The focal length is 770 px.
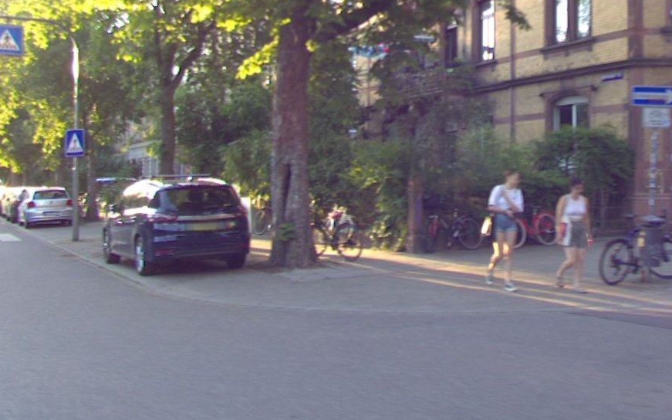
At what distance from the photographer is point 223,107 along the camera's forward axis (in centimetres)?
2547

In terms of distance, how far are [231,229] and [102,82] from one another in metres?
19.7

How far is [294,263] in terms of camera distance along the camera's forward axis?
14305mm

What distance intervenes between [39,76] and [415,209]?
20.9m

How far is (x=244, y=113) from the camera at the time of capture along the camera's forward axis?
26652 mm

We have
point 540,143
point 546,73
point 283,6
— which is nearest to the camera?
point 283,6

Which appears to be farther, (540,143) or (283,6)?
(540,143)

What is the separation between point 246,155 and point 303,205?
967 cm

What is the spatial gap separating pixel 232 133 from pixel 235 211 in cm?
1512

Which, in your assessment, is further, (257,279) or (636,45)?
(636,45)

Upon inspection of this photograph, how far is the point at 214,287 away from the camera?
40.7 ft

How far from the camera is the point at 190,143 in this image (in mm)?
28218

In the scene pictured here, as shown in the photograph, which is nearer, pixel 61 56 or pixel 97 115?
pixel 61 56

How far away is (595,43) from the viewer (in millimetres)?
20227

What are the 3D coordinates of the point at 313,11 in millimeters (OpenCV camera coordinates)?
(-333, -3058, 12260)

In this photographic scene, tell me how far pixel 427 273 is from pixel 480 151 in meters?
5.65

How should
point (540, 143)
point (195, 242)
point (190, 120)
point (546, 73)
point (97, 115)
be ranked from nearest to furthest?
point (195, 242), point (540, 143), point (546, 73), point (190, 120), point (97, 115)

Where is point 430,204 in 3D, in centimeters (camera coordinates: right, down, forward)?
(200, -9, 1625)

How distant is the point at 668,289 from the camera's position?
10.7 metres

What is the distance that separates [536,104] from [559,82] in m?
1.20

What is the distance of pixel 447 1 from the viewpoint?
1585 centimetres

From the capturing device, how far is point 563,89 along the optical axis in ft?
70.2

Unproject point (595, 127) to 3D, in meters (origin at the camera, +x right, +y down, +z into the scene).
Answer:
(7.05, -2.17, 20.11)
